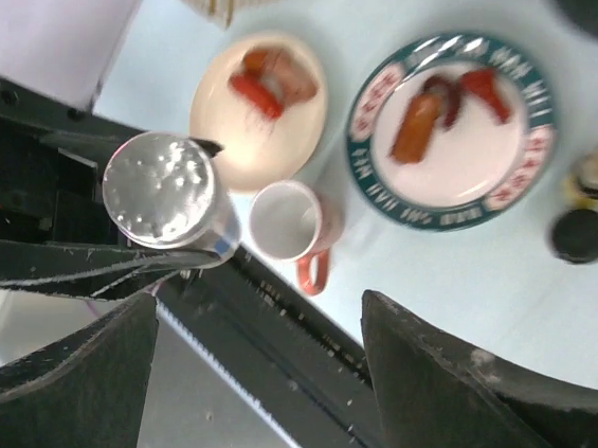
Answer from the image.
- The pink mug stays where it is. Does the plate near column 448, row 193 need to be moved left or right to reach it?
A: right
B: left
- B
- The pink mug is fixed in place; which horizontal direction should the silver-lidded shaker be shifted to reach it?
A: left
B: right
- B
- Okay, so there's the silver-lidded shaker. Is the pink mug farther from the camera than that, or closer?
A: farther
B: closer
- A
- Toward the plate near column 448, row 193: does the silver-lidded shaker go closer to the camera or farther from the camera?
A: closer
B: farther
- B
